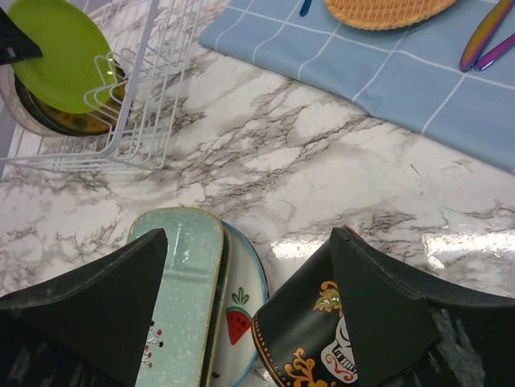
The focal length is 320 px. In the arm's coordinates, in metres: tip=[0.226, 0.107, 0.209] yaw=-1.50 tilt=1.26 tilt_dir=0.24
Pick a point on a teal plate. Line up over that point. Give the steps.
Teal plate: pixel (172, 360)
Going straight down, the gripper lands at: (315, 263)
Gap right in the image ≈ -0.170 m
Gap up in the image ≈ -0.081 m
Image right, in the arm's axes = (cos(yaw), sin(yaw)) = (cos(-1.50), sin(-1.50)) = (0.071, -0.997)
Image up, in the arm's axes = (-sin(yaw), cos(yaw)) = (0.997, 0.071)
Move = gap right × image right + gap up × image up = -0.170 × (0.071, -0.997) + (-0.081) × (0.997, 0.071) = (-0.093, 0.164) m
New position = tip + move = (0.226, 0.107) + (-0.093, 0.164) = (0.133, 0.271) m
Distance to move = √((-0.093)² + 0.164²) = 0.189 m
Already lined up (within 0.02 m)? 0.189 ≥ 0.02, so no
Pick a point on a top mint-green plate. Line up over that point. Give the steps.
Top mint-green plate: pixel (59, 76)
Going straight down, the gripper lands at: (315, 263)
Gap right in the image ≈ -0.343 m
Gap up in the image ≈ 0.279 m
Image right, in the arm's axes = (cos(yaw), sin(yaw)) = (cos(-1.50), sin(-1.50)) = (0.071, -0.997)
Image up, in the arm's axes = (-sin(yaw), cos(yaw)) = (0.997, 0.071)
Move = gap right × image right + gap up × image up = -0.343 × (0.071, -0.997) + 0.279 × (0.997, 0.071) = (0.254, 0.362) m
New position = tip + move = (0.226, 0.107) + (0.254, 0.362) = (0.480, 0.469) m
Distance to move = √(0.254² + 0.362²) = 0.442 m
Already lined up (within 0.02 m)? 0.442 ≥ 0.02, so no
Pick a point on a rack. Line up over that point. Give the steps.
Rack: pixel (142, 144)
Going straight down, the gripper lands at: (315, 263)
Gap right in the image ≈ -0.296 m
Gap up in the image ≈ 0.217 m
Image right, in the arm's axes = (cos(yaw), sin(yaw)) = (cos(-1.50), sin(-1.50)) = (0.071, -0.997)
Image up, in the arm's axes = (-sin(yaw), cos(yaw)) = (0.997, 0.071)
Move = gap right × image right + gap up × image up = -0.296 × (0.071, -0.997) + 0.217 × (0.997, 0.071) = (0.195, 0.311) m
New position = tip + move = (0.226, 0.107) + (0.195, 0.311) = (0.421, 0.418) m
Distance to move = √(0.195² + 0.311²) = 0.367 m
Already lined up (within 0.02 m)? 0.367 ≥ 0.02, so no
